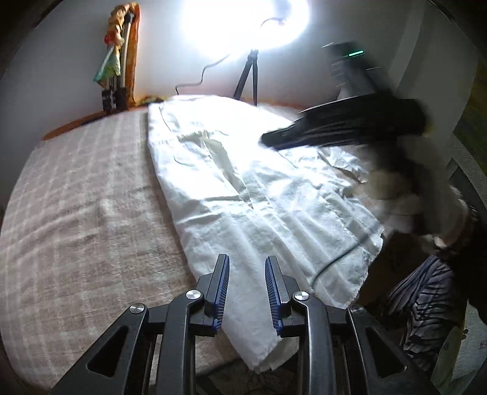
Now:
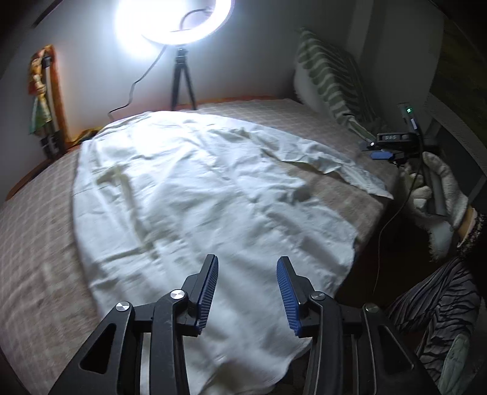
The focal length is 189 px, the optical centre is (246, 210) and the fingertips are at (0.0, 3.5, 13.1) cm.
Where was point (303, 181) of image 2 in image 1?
[349, 183]
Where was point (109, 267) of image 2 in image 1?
[209, 205]
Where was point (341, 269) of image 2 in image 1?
[374, 249]
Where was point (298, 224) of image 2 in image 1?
[348, 210]
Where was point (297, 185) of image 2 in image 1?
[346, 184]
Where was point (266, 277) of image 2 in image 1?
[328, 241]
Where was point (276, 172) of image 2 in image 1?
[329, 172]
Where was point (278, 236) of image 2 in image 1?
[334, 215]
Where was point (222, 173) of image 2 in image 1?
[292, 162]
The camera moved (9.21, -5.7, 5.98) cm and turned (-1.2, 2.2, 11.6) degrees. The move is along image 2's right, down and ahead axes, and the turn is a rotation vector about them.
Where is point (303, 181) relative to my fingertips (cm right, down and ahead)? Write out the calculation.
In image 1: (349, 183)
Lens distortion: too large to triangulate
Depth by eye ≈ 29.6 cm
Right of the camera ≈ 9.4 cm
Down from the camera ≈ -4.8 cm
From the fingertips = (right, down, depth) - fingertips = (9.4, -4.8, 29.6) - (0.0, 3.5, 13.1) = (9.4, -8.3, 16.5) cm
If I closed now, would that point be between the fingertips? no
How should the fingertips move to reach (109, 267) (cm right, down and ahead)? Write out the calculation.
In image 1: (209, 205)
Lens distortion: too large to triangulate
Depth by eye ≈ 15.6 cm
Right of the camera ≈ -14.7 cm
Down from the camera ≈ 6.1 cm
From the fingertips = (right, down, depth) - fingertips = (-14.7, 6.1, 15.6) - (0.0, 3.5, 13.1) = (-14.7, 2.6, 2.5) cm
If I closed now, would that point be between the fingertips? no
